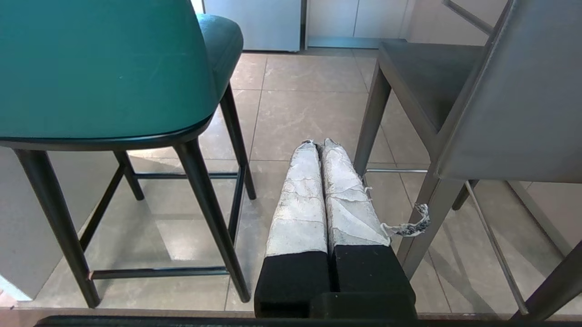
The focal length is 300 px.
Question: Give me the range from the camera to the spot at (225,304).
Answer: It's about 77.8 cm away.

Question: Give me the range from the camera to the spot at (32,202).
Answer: It's about 76.0 cm away.

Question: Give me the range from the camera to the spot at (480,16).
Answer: It's about 120.7 cm away.

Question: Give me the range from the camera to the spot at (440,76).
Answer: It's about 54.0 cm away.

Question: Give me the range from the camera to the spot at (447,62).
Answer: It's about 58.2 cm away.

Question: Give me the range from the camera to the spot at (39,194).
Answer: It's about 53.4 cm away.

